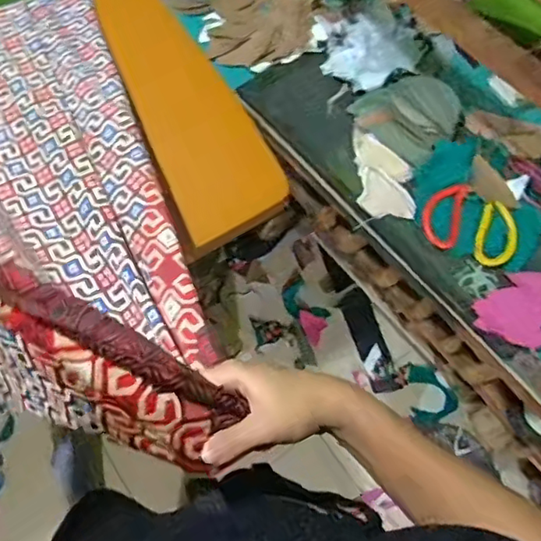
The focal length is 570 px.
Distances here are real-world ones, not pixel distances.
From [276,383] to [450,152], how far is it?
22.73 inches

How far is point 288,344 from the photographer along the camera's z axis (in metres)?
1.421

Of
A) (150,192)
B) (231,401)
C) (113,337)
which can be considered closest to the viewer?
(113,337)

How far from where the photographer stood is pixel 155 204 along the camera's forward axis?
23.60 inches

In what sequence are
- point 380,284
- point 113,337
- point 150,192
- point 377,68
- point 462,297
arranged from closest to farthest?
point 113,337
point 150,192
point 462,297
point 377,68
point 380,284

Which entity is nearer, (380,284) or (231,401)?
(231,401)

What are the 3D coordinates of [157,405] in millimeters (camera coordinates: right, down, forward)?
(-76, 87, 383)

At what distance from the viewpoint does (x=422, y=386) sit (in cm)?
141.2

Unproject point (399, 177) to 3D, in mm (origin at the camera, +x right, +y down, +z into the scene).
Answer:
(186, -142, 875)

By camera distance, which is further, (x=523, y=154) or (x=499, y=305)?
(x=523, y=154)

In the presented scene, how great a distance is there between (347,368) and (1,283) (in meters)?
1.191

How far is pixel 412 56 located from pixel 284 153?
0.272 m

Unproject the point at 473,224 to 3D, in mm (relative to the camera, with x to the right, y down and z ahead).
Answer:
(279, -70, 856)

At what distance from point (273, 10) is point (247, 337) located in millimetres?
764

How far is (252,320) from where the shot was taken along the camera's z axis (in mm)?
1426

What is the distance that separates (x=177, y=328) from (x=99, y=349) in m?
0.170

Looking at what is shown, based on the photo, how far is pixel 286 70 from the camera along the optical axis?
930 millimetres

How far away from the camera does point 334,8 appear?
102.1 cm

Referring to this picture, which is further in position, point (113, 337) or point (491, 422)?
point (491, 422)

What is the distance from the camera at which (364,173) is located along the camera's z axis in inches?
34.06

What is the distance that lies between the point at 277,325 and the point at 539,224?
69.5 centimetres

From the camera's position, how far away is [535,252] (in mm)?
859

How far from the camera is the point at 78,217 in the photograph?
622 millimetres
